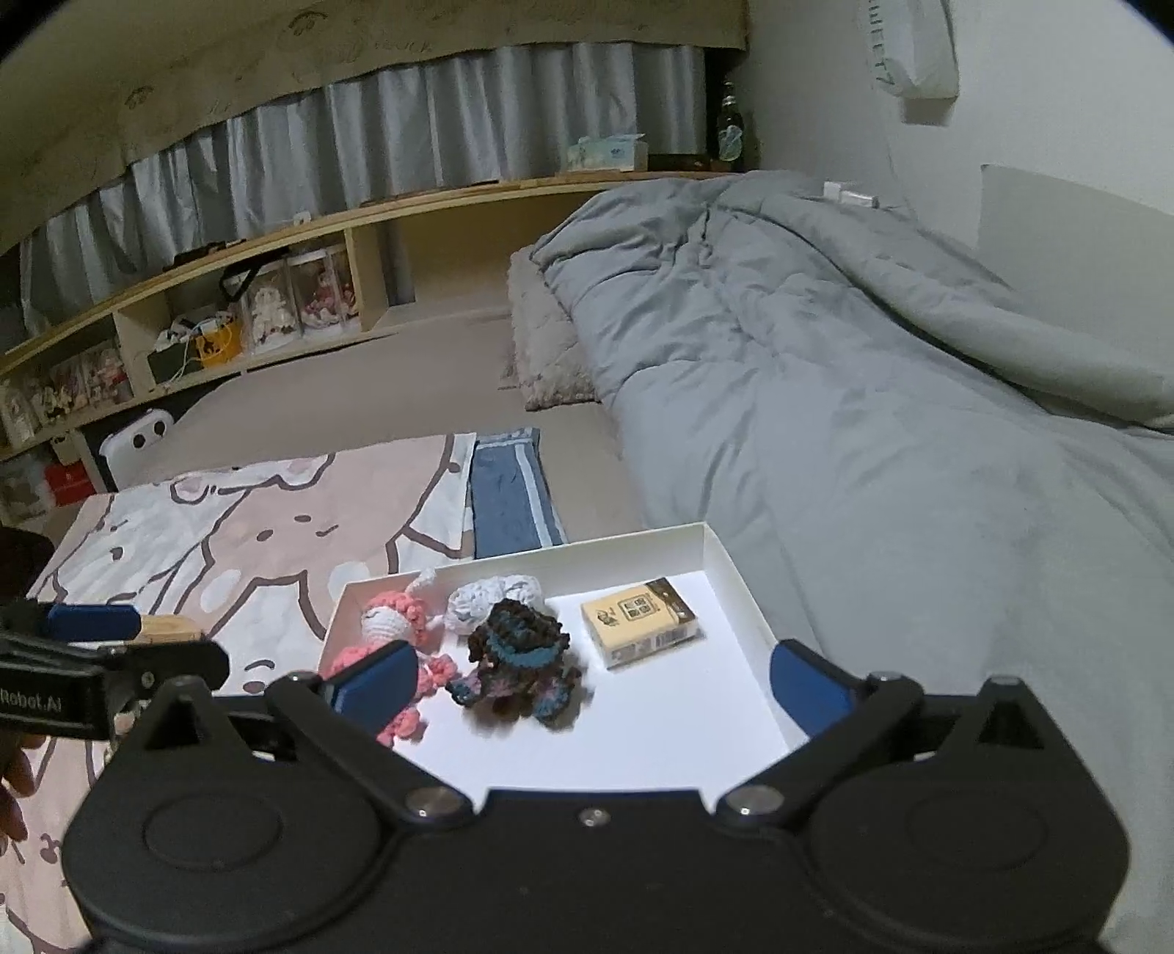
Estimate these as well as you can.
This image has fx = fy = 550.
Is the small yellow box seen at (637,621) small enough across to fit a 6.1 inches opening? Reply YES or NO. YES
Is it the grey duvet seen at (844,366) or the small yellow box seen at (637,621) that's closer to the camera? the small yellow box
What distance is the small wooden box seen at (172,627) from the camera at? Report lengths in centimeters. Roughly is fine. approx. 40 centimeters
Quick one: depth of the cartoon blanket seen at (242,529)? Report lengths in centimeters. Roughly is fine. approx. 57 centimeters
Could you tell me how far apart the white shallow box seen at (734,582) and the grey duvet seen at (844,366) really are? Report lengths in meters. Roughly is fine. approx. 0.26 meters
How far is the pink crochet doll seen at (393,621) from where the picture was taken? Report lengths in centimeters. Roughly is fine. approx. 39 centimeters
